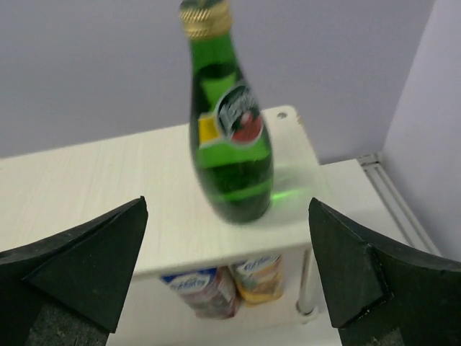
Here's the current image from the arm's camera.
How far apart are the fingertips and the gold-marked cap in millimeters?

100 millimetres

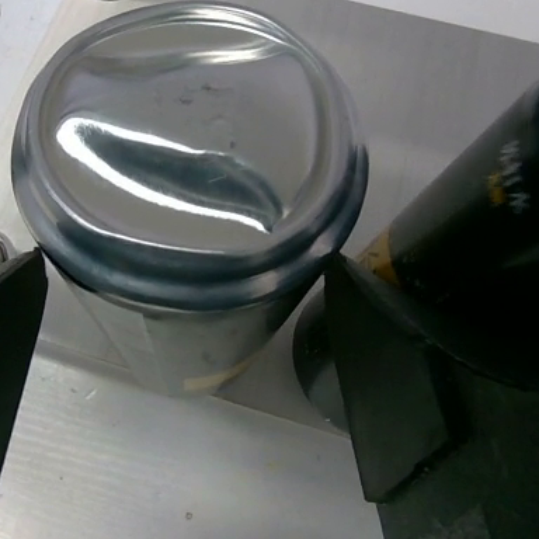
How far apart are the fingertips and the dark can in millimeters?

87 millimetres

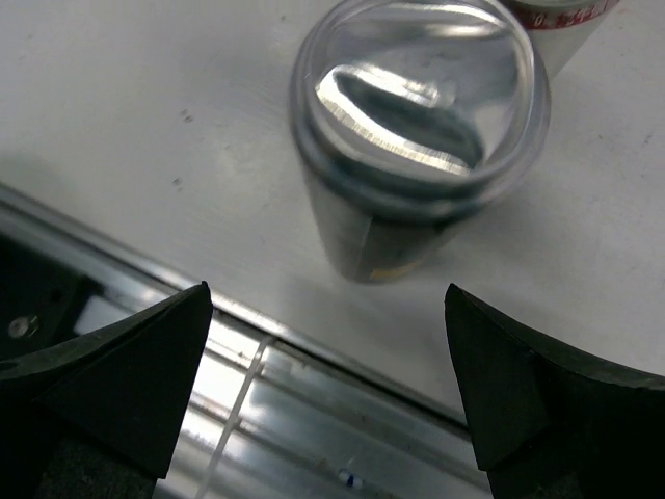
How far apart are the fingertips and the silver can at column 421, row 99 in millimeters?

87 millimetres

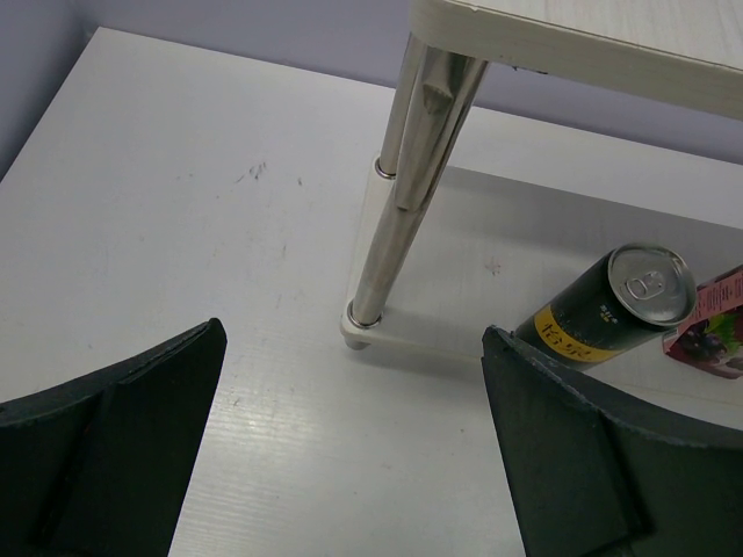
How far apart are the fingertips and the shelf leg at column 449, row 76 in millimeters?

95 millimetres

